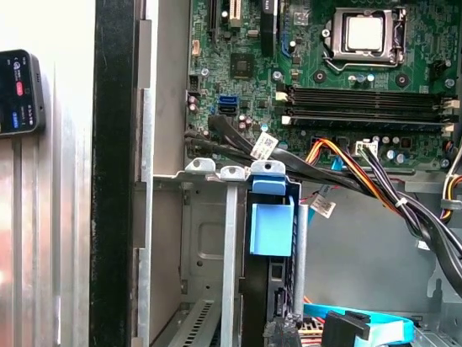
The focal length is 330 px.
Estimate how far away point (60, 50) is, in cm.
32.0
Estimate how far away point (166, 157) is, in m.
0.253
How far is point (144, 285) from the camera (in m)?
0.161
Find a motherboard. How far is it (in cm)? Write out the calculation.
Location: (358, 73)
Edge pixels: (188, 79), (456, 87)
Size in the image = √((456 − 188)² + (87 − 79)²) = 268 px
Actual size ≈ 24.2 cm
Distance = focal length × actual size / size in the image = 330 × 24.2 / 268 = 29.8 cm
